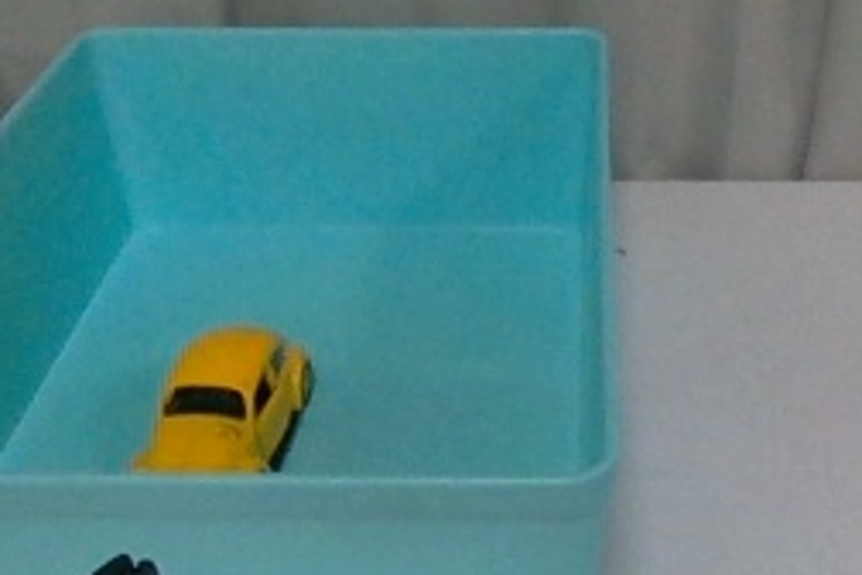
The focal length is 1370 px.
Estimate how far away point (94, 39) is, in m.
0.60
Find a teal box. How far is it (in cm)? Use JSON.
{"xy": [241, 210], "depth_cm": 64.3}
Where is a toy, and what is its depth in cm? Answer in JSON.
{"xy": [241, 381], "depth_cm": 47.3}
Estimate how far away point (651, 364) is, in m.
0.58
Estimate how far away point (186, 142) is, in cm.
62.4
